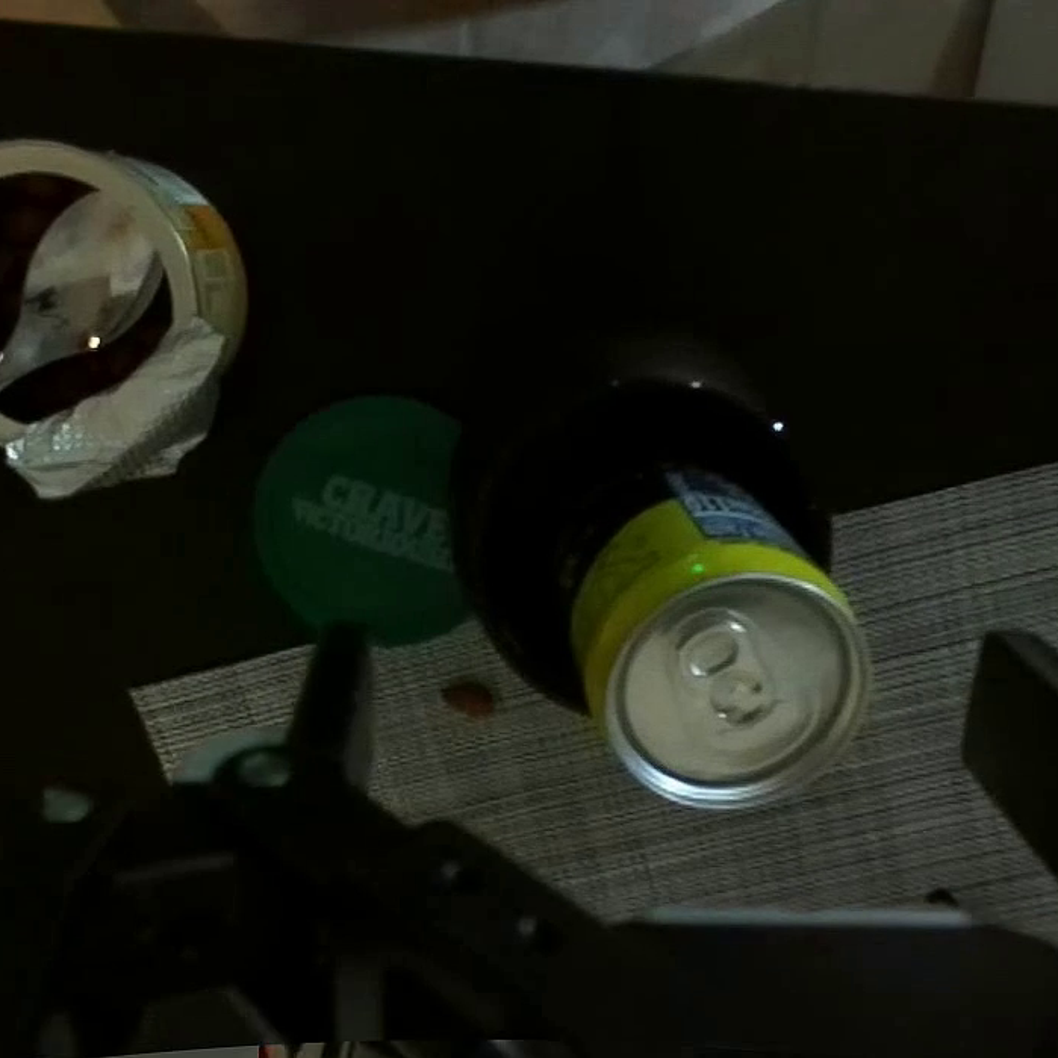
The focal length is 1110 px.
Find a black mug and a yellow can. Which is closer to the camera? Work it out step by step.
Black mug: at (525, 524), depth: about 27.7 cm
Yellow can: at (736, 689), depth: about 23.0 cm
Depths: 23.0 < 27.7
Closer: yellow can
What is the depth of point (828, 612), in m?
0.22
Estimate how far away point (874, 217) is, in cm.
35.2
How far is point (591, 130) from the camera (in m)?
0.35
